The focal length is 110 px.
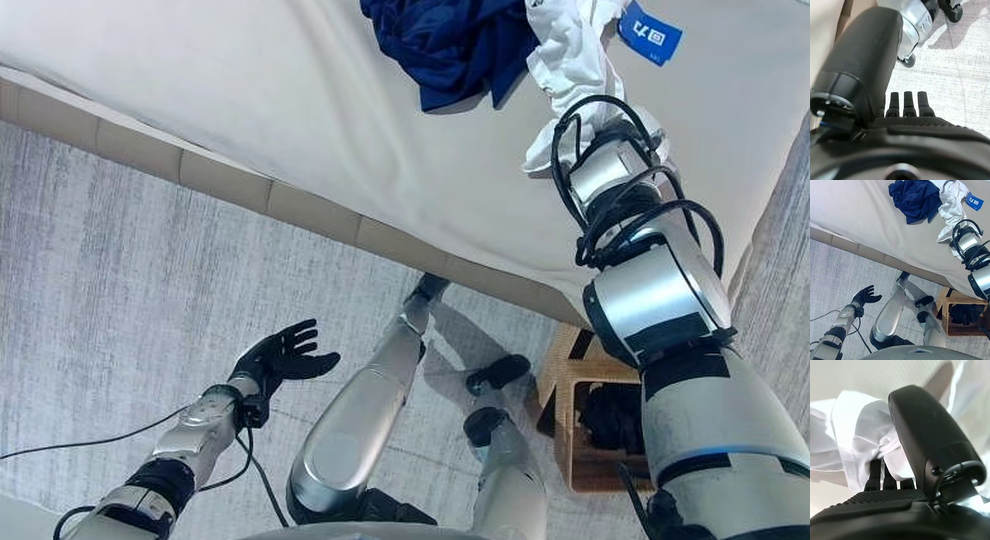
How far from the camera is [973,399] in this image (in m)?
0.163

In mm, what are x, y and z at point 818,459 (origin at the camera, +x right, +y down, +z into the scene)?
(-126, 14, 175)

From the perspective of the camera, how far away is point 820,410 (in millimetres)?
152

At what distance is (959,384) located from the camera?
154 mm

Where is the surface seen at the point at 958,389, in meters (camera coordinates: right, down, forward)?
(0.079, -0.083, 0.156)

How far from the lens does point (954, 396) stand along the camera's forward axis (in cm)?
15.4

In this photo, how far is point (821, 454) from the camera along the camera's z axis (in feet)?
0.565

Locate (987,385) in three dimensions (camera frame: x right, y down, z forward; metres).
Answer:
(0.120, -0.088, 0.156)

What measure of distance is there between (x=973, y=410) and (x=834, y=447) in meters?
0.202

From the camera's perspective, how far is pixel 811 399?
0.188m

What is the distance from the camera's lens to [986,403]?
0.541ft

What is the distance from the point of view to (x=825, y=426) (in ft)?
0.519

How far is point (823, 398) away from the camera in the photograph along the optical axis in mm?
183

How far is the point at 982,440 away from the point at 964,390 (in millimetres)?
73

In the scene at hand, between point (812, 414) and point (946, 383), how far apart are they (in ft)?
0.614

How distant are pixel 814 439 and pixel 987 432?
0.241 meters
